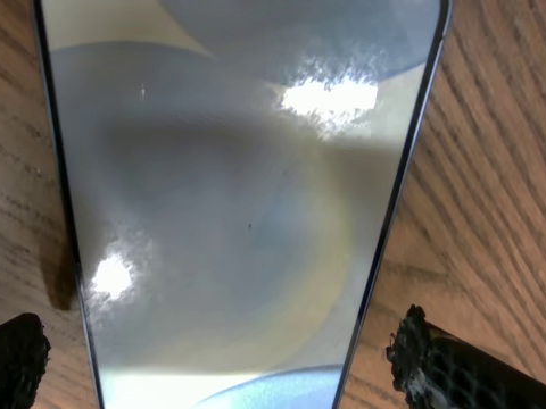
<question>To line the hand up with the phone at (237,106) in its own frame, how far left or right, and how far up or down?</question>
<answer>The gripper should go 0.3cm right and 5.6cm up.</answer>
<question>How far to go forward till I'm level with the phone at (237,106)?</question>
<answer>1.0cm along the approach axis.</answer>
